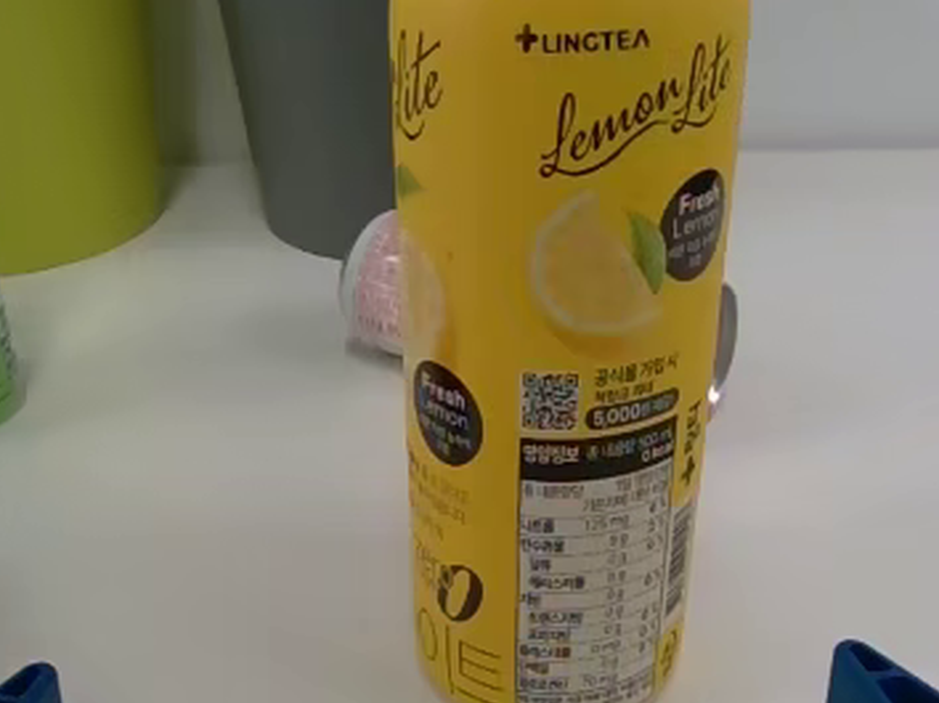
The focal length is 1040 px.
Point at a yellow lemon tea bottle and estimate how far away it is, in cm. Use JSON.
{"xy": [568, 51], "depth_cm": 15.7}
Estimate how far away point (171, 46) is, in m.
0.58
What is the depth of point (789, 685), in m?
0.24
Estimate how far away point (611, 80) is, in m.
0.16
